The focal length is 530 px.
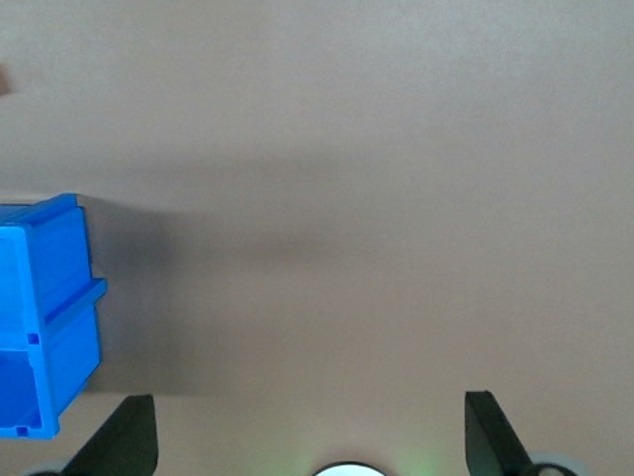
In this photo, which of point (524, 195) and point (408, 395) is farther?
point (408, 395)

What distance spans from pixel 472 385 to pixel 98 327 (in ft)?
1.682

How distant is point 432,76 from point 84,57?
41.5 cm

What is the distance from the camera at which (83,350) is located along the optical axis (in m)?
0.691

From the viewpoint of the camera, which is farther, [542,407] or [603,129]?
[542,407]

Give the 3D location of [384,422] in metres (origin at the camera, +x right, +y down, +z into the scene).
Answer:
(0.093, 0.254, 0.733)

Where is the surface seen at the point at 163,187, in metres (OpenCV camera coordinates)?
(-0.192, -0.064, 0.667)

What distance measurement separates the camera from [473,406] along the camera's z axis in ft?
0.475

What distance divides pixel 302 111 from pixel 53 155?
1.056 feet

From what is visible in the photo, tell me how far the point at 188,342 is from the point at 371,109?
39.5 cm

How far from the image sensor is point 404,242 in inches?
25.72

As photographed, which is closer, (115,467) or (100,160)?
(115,467)

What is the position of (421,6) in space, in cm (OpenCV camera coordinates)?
(11.8, -26.1, 56.9)

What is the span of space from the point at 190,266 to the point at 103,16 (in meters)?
0.319

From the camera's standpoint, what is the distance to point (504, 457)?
0.378 ft

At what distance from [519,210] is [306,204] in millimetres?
261

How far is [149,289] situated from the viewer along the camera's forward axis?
0.711 metres

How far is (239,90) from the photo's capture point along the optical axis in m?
0.621

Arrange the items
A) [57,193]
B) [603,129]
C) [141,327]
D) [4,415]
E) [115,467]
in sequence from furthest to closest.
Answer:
[141,327] → [57,193] → [4,415] → [603,129] → [115,467]

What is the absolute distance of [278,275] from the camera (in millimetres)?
685

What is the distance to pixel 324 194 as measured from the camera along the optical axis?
2.121ft

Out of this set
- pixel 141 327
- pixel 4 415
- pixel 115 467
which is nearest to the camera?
pixel 115 467

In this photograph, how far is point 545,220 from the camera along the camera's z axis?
0.625m
